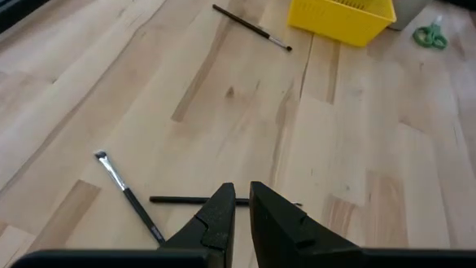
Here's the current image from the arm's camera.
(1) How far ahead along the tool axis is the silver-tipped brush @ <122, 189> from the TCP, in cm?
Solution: 10.4 centimetres ahead.
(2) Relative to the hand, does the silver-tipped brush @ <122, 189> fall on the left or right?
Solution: The silver-tipped brush @ <122, 189>? left.
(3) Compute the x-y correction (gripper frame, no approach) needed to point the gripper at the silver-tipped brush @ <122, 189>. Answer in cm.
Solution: Move 9.3 centimetres to the left and 5.7 centimetres down.
